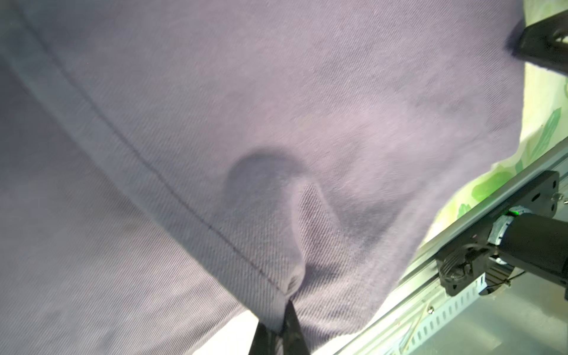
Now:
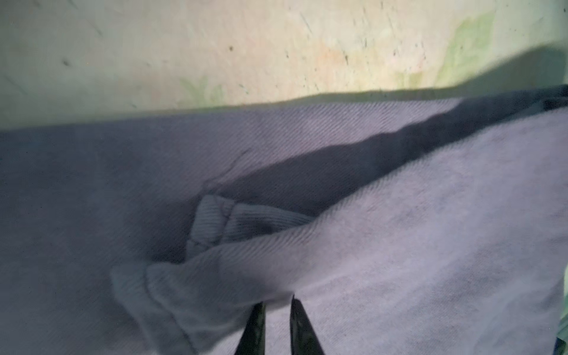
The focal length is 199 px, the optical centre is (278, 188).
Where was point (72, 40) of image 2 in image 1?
out of view
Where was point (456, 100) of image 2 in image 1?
out of view
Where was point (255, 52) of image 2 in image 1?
out of view
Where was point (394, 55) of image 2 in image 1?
out of view
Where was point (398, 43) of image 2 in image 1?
out of view
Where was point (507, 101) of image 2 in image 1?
out of view
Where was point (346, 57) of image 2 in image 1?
out of view
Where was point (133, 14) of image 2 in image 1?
out of view
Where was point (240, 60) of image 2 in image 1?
out of view
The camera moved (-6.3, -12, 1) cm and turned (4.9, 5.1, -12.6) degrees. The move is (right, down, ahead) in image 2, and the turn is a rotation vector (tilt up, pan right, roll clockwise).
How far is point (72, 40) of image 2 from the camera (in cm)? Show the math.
Match in image 1: out of view, so can't triangulate
Depth by eye ≈ 6.1 cm
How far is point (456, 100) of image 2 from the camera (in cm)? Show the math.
Match in image 1: out of view, so can't triangulate
Depth by eye ≈ 11.7 cm
